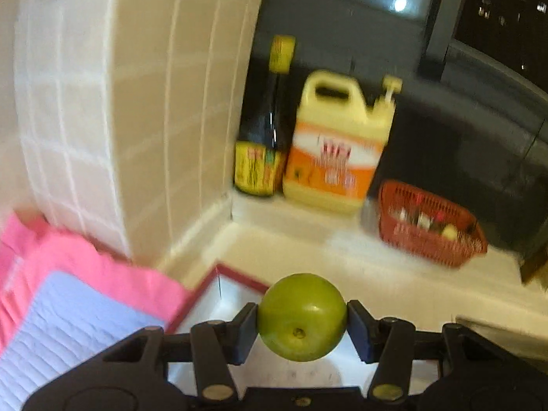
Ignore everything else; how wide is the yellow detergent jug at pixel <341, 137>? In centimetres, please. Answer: 13.9 centimetres
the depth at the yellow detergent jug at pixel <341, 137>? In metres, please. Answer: 0.412 metres
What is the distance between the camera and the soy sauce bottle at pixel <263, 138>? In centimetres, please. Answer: 43.0 centimetres
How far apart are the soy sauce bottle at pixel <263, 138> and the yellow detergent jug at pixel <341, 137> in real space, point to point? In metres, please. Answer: 0.120 metres
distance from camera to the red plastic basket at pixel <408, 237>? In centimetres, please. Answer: 44.7 centimetres
